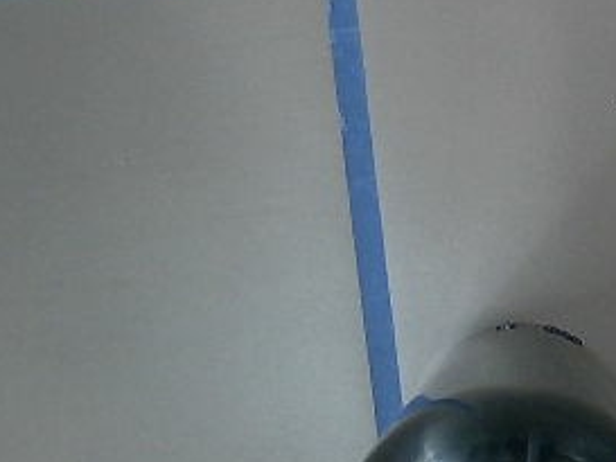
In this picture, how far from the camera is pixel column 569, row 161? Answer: The camera is 13.3 inches from pixel column 569, row 161.
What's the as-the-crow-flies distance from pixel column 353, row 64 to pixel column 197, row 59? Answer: About 2.1 inches.
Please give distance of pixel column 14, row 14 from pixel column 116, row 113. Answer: ~1.9 inches
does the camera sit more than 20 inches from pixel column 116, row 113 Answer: No
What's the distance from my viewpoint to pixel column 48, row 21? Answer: Estimated at 14.8 inches.
